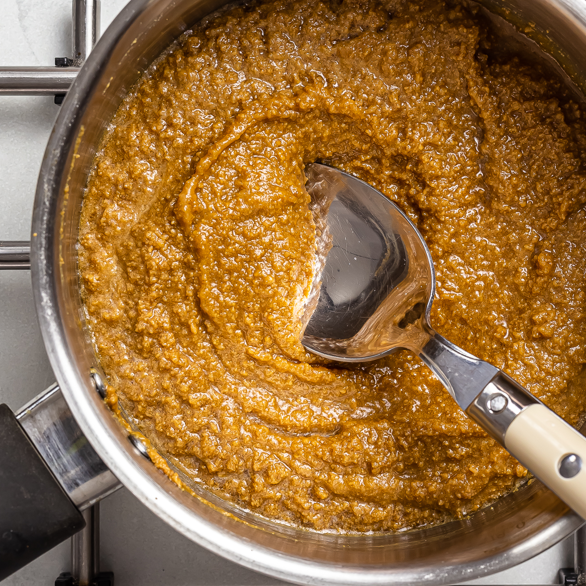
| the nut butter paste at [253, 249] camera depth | 30.3 cm |
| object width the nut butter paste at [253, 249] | 14.3 cm |
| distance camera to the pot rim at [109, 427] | 28.2 cm |
